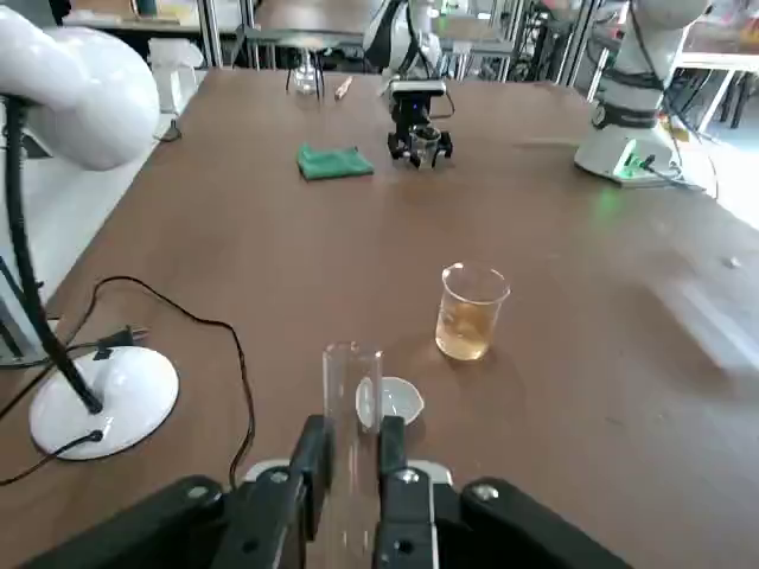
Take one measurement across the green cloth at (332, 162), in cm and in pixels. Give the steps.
Real size ≈ 14.4 cm
Edge pixels: (298, 162), (368, 162)
Size in the image = 368 − 298 = 70 px
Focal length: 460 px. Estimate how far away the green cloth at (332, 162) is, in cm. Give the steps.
Distance from the camera = focal length × real size ÷ size in the image = 460 × 14.4 ÷ 70 = 94.6 cm
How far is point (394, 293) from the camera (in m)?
0.656
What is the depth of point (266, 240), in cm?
73.8
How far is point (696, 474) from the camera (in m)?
0.464
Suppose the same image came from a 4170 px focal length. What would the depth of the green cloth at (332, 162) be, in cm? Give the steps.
Distance from the camera = focal length × real size ÷ size in the image = 4170 × 14.4 ÷ 70 = 857.8 cm
